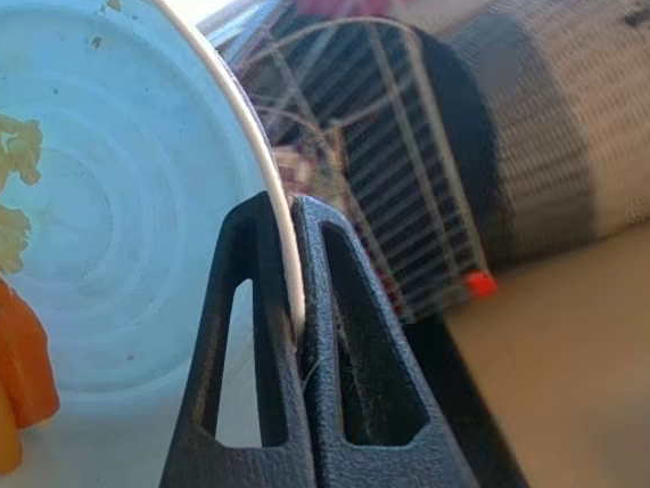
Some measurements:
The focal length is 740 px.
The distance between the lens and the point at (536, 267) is 1.172 m.
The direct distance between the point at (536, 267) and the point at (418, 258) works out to 0.203 m.
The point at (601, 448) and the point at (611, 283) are 0.267 m apart.
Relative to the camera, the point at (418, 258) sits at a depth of 1.092 m.
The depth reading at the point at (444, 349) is 1.135 m.
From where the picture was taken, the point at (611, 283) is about 1.077 m away.
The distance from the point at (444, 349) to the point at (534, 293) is 0.155 m.
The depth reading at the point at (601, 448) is 0.898 m.
